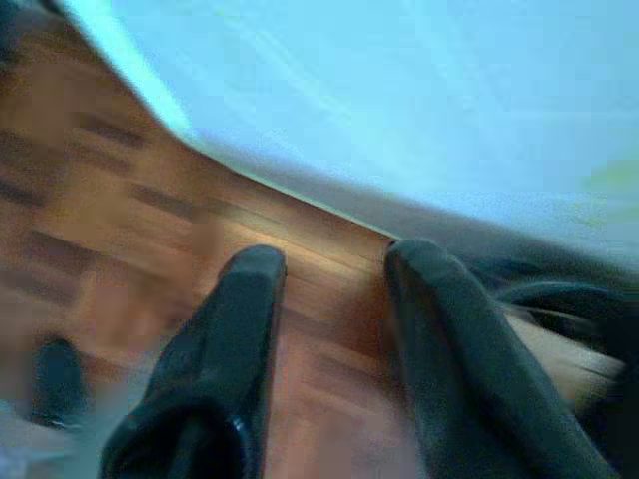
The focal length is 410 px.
extra depth of the spot at (44, 130) over the spot at (282, 268) (mm): 765
camera range to the spot at (429, 287) (mm): 76
depth at the spot at (64, 85) (mm): 874
